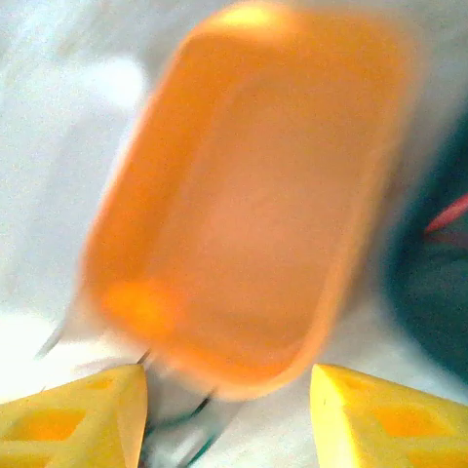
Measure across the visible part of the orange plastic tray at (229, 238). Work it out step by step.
Actual size ≈ 17.3 cm
Edge pixels: (136, 133), (368, 237)
Size in the image = sqrt((368 - 136)^2 + (237 - 133)^2) = 254 px
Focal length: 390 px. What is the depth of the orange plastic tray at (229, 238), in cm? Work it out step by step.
Distance from the camera = focal length * actual size / size in the image = 390 * 17.3 / 254 = 26.6 cm
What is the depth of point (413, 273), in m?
0.240
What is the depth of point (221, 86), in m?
0.309
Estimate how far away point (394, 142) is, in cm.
26.9
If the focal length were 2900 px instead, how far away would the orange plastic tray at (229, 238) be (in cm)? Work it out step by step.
Distance from the camera = focal length * actual size / size in the image = 2900 * 17.3 / 254 = 197.5 cm
